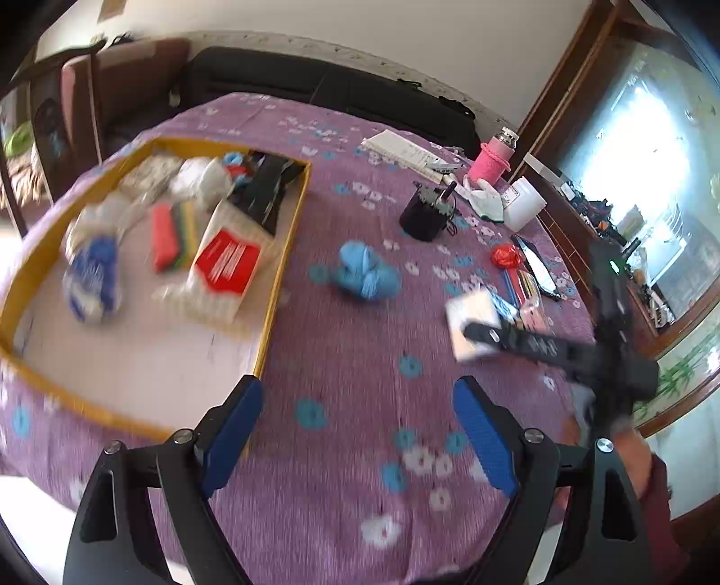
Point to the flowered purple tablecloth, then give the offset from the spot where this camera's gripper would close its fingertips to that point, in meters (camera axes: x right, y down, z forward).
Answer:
(360, 450), offset (0.002, 0.066, 0.038)

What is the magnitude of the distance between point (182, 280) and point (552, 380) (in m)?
0.42

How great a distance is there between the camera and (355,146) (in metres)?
0.50

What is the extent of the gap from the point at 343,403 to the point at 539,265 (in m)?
0.49

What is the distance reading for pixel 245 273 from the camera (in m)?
0.18

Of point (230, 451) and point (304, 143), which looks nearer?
point (230, 451)

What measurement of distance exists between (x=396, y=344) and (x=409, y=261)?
121 millimetres

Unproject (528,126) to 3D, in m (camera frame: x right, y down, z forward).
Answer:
(1.082, -1.120, 1.248)

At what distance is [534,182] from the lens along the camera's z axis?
1.16 meters

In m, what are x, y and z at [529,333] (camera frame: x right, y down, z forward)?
(0.114, 0.021, 0.160)

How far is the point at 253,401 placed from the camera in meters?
0.10

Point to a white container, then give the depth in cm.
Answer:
(524, 205), 47.5 cm

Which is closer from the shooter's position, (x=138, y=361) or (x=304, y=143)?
(x=138, y=361)

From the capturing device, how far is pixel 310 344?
208mm

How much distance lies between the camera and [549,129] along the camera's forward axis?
1.08 meters

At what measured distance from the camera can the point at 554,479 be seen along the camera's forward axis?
0.05 meters

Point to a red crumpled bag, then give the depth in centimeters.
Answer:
(506, 257), 37.2 centimeters

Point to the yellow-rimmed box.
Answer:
[281, 270]

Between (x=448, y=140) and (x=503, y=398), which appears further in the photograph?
(x=448, y=140)

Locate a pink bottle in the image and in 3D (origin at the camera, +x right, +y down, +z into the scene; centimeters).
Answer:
(493, 158), at (33.5, -35.9, 56.1)

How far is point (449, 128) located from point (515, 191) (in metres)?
1.23

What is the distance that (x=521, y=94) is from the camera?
1266 mm
